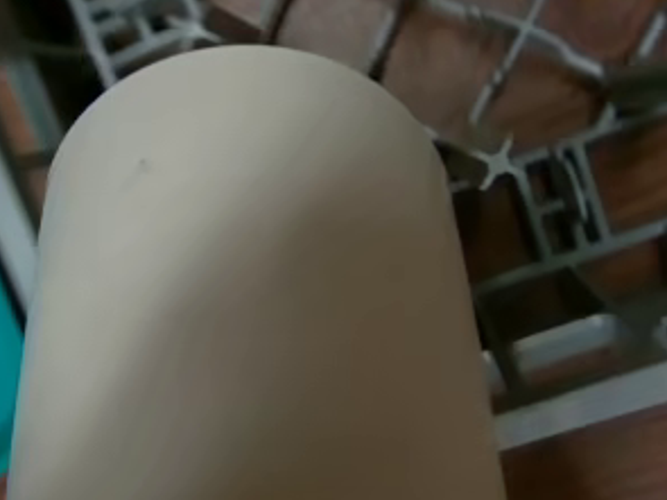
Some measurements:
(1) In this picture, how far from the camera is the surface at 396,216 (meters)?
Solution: about 0.095 m
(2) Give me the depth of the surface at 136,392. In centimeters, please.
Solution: about 7.6 cm
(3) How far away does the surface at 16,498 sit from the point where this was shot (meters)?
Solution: about 0.081 m
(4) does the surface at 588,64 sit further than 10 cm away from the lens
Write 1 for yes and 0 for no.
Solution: 1
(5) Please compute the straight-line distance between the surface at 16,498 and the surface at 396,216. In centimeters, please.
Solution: about 5.8 cm
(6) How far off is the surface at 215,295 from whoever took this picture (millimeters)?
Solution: about 81 mm
